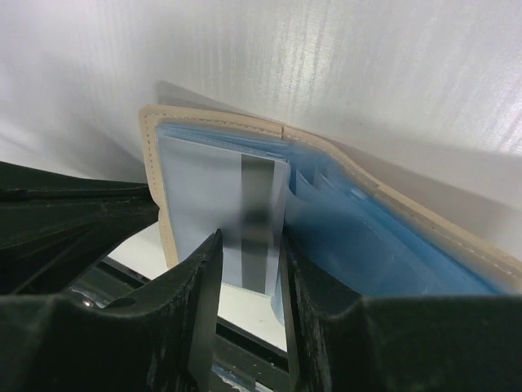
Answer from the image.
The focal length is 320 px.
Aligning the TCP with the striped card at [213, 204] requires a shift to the left.
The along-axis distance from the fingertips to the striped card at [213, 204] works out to 0.6 cm.
